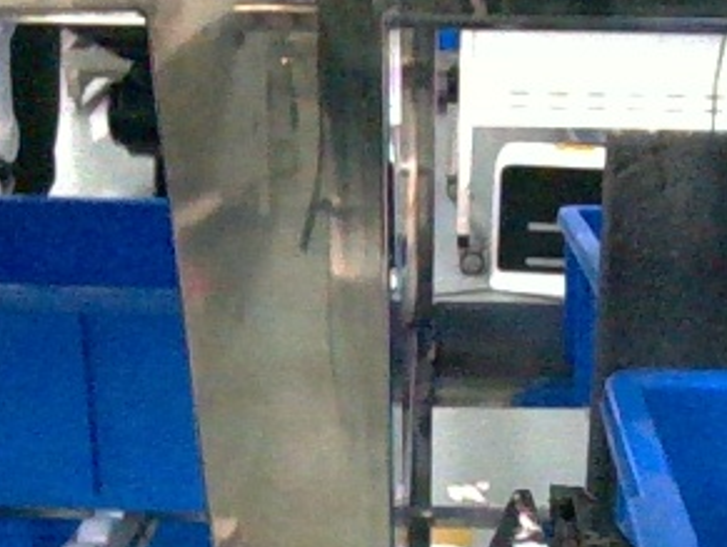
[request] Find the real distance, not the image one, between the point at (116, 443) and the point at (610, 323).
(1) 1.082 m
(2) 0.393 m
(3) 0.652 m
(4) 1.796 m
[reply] (2)
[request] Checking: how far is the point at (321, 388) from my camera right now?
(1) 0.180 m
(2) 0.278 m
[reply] (1)
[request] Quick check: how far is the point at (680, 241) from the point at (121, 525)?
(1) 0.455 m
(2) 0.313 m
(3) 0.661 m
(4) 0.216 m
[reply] (1)
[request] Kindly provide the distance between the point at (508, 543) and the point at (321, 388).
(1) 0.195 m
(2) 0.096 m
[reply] (2)
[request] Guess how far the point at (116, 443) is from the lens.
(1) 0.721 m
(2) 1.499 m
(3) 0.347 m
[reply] (1)
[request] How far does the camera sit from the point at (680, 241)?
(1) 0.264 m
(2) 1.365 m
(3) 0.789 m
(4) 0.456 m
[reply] (4)
